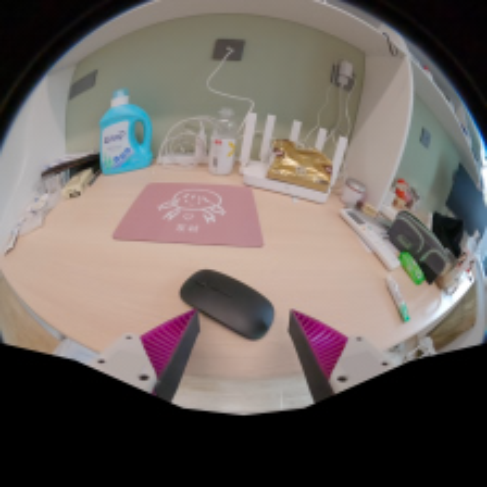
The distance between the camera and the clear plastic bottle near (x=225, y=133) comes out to 41.0 centimeters.
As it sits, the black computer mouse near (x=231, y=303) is 2.3 centimeters tall.
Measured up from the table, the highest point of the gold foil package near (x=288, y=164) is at 11.5 centimeters.
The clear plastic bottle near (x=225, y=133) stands 16.7 centimeters high.
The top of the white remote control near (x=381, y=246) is 2.1 centimeters above the table.
